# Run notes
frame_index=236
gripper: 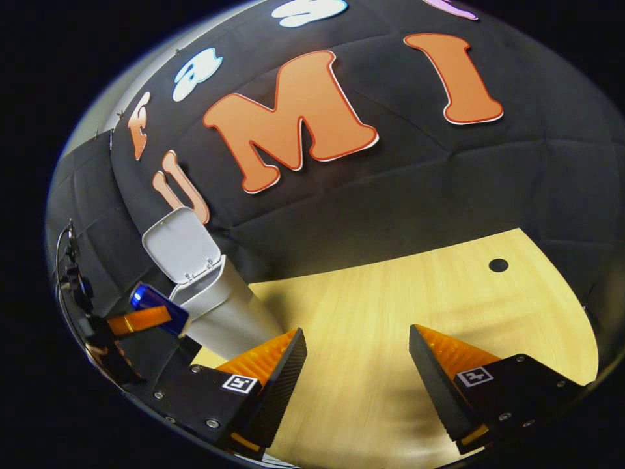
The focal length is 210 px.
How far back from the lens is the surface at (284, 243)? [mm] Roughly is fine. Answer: Roughly 735 mm.
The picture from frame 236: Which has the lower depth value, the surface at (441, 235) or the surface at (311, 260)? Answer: It's the surface at (441, 235).
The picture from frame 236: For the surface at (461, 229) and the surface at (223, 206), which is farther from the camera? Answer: I think the surface at (223, 206).
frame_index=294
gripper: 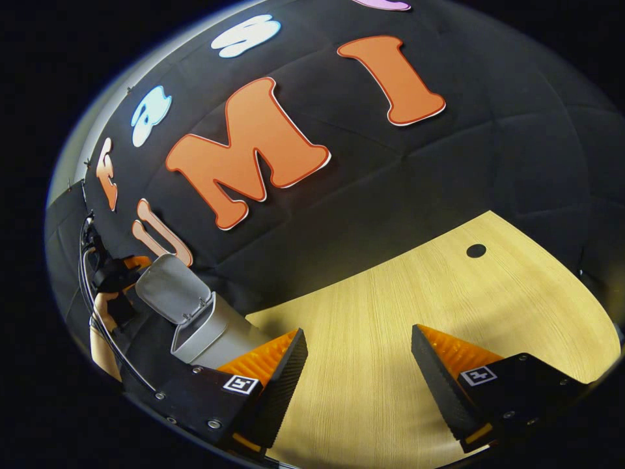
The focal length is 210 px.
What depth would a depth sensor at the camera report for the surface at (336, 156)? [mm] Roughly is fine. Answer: Its depth is about 518 mm.
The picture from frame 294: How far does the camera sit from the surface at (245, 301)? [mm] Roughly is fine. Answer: Its depth is about 820 mm.
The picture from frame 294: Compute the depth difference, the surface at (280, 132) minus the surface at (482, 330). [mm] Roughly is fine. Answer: 226 mm farther.
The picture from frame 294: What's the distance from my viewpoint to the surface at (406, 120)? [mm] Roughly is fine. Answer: Around 442 mm.
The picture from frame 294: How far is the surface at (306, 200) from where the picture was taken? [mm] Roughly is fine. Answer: Estimated at 590 mm.
